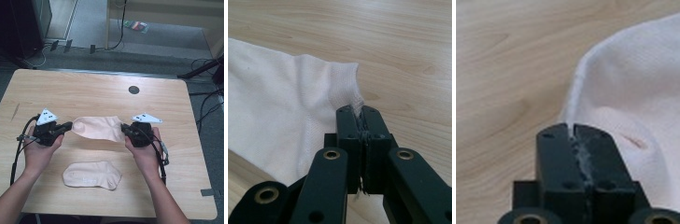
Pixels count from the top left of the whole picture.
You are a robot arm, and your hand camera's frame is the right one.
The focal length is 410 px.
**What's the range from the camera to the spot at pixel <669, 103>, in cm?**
Somewhere near 14 cm.

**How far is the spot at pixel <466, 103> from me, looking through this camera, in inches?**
Depth: 9 in.

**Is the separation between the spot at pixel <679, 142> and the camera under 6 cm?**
no

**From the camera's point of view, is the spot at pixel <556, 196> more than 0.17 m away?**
no

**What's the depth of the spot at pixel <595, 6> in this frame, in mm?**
I'd estimate 330 mm.

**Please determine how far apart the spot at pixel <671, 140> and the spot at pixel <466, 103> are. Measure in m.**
It comes to 0.13 m.

